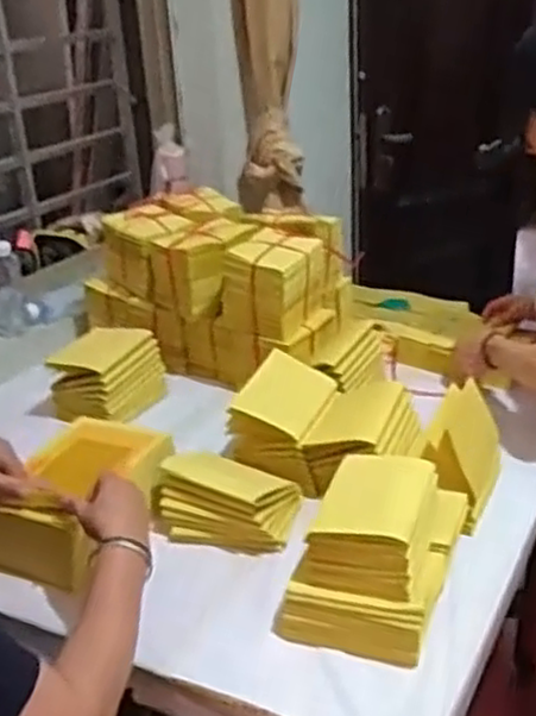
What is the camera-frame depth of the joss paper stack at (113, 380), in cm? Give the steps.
Edges: (45, 365), (165, 365)
Real size parallel to the image plane ≈ 20.3 cm
Apparent size = 165 − 45 = 120 px
Focal length ≈ 820 px
Distance = focal length × real size / apparent size = 820 × 20.3 / 120 = 138.7 cm
